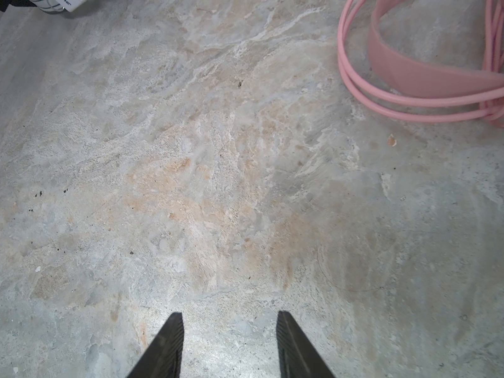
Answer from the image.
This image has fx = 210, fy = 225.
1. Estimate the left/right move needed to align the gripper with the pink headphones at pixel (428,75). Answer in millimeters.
Just about 168 mm right.
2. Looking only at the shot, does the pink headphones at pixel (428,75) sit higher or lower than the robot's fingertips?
The pink headphones at pixel (428,75) is higher in the shot.
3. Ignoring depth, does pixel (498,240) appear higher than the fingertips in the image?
Yes.
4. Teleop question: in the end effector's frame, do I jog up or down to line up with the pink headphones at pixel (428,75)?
Go up.
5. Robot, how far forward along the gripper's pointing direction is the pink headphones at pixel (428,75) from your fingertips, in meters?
Roughly 0.139 m.
